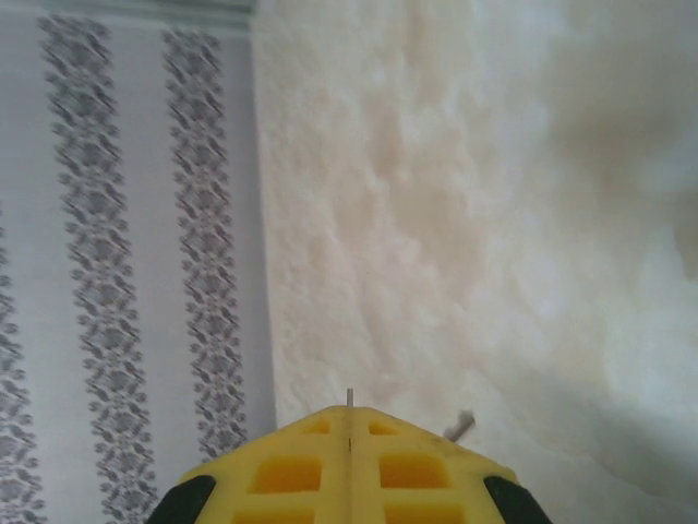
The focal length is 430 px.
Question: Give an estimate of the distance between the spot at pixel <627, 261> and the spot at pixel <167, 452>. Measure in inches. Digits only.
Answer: 25.9

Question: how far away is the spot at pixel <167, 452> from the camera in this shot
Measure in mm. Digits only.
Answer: 613

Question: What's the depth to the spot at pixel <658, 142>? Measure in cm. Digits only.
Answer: 10.6

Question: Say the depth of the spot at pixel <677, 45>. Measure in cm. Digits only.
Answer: 10.1

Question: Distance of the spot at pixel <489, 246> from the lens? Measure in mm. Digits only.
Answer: 167

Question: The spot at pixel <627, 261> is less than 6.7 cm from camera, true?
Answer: no

